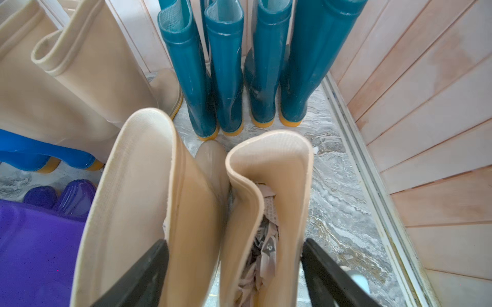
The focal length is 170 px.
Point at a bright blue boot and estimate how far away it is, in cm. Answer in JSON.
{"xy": [34, 147], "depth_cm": 30.8}
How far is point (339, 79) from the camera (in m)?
0.506
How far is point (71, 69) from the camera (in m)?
0.201
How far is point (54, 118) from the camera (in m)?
0.272
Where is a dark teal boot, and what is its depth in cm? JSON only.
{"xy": [175, 17], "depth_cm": 20.4}
